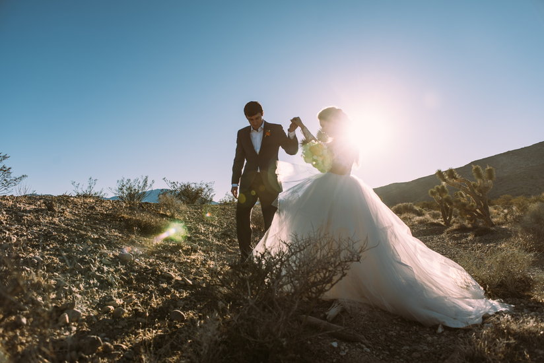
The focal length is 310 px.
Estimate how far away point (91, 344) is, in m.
2.006
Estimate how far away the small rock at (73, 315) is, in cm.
226.0
